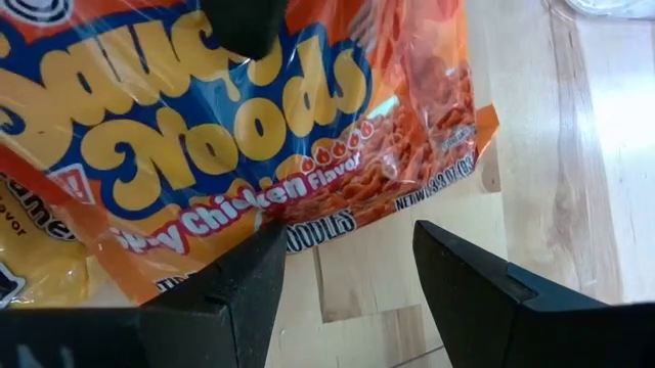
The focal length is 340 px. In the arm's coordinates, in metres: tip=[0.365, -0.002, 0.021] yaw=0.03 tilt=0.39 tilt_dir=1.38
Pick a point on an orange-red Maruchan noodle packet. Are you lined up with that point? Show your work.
Orange-red Maruchan noodle packet: pixel (235, 133)
Where the gripper would land: (356, 239)
Offset right in the picture: about -0.035 m
Offset up in the picture: about 0.030 m
Picture right, in the arm's axes = (cos(yaw), sin(yaw)) = (cos(0.03), sin(0.03)) = (1.000, 0.030)
Picture up, in the arm's axes = (-sin(yaw), cos(yaw)) = (-0.030, 1.000)
Move = offset right * picture right + offset up * picture up = -0.035 * (1.000, 0.030) + 0.030 * (-0.030, 1.000) = (-0.036, 0.029) m
New position = tip + move = (0.365, -0.002) + (-0.036, 0.029) = (0.329, 0.027) m
Length of the move = sqrt((-0.036)^2 + 0.029^2) = 0.046 m
Lined up (within 0.02 m)? 0.046 >= 0.02, so no
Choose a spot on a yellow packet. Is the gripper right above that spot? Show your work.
Yellow packet: pixel (20, 245)
Where the gripper would land: (356, 239)
Offset right in the picture: about -0.095 m
Offset up in the picture: about 0.000 m
Picture right, in the arm's axes = (cos(yaw), sin(yaw)) = (cos(0.03), sin(0.03)) = (1.000, 0.030)
Picture up, in the arm's axes = (-sin(yaw), cos(yaw)) = (-0.030, 1.000)
Move = offset right * picture right + offset up * picture up = -0.095 * (1.000, 0.030) + 0.000 * (-0.030, 1.000) = (-0.095, -0.003) m
New position = tip + move = (0.365, -0.002) + (-0.095, -0.003) = (0.270, -0.005) m
Length of the move = sqrt((-0.095)^2 + (-0.003)^2) = 0.095 m
Lined up (within 0.02 m)? 0.095 >= 0.02, so no
